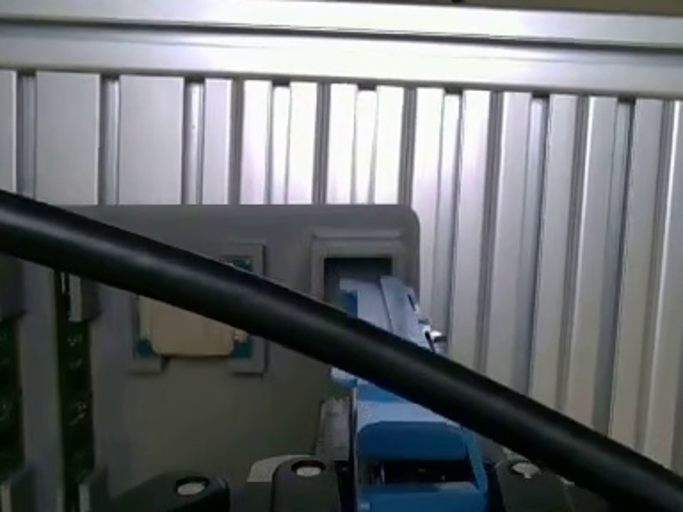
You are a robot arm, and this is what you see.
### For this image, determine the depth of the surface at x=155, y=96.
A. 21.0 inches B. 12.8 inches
B.

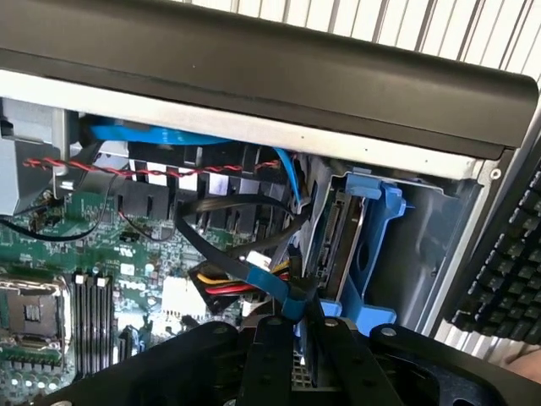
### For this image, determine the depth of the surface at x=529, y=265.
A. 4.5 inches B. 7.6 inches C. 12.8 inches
C.

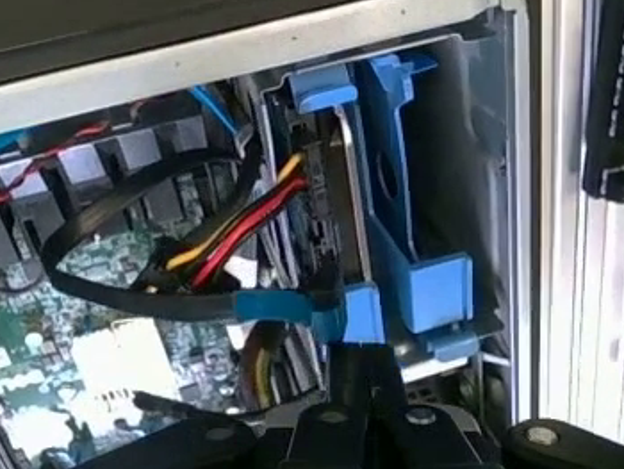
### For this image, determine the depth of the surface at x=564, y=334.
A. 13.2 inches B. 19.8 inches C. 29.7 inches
B.

